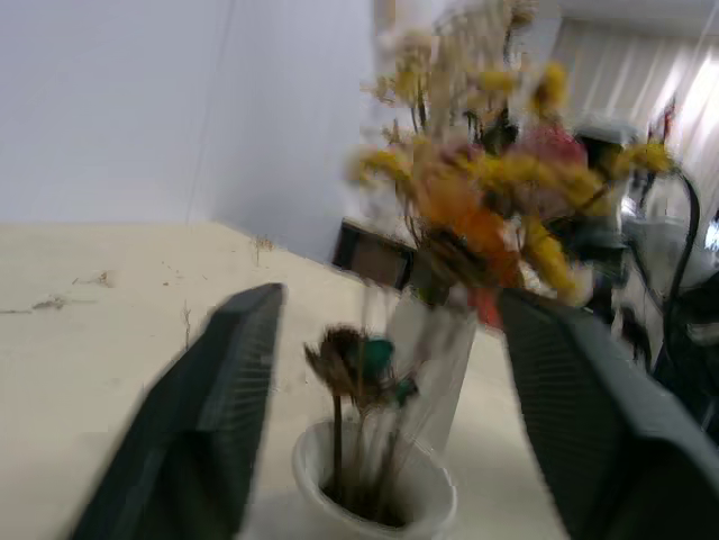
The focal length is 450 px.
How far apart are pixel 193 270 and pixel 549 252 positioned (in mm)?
541

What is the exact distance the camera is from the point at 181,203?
827 millimetres

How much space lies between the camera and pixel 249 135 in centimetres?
89.3

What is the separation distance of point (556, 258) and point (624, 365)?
0.104 m

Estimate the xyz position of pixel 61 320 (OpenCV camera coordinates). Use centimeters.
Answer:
(-26.8, 4.4, 39.4)

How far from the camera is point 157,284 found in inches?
20.97

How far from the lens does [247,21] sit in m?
0.788

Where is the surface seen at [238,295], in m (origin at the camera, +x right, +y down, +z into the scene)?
(-0.025, 0.005, 0.093)

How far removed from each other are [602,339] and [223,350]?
62 mm

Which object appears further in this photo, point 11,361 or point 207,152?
point 207,152

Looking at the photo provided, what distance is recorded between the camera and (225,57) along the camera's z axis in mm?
780

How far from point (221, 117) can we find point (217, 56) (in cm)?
10.4

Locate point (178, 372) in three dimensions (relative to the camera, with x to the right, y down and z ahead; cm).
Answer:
(-2.8, 1.5, 6.7)

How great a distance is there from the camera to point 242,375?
0.070m

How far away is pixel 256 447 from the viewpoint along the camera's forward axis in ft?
0.259

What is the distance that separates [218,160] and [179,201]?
0.367ft

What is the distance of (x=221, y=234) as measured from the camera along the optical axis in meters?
0.853

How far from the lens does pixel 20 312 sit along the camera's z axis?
15.16 inches

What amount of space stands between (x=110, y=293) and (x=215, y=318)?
1.519 ft
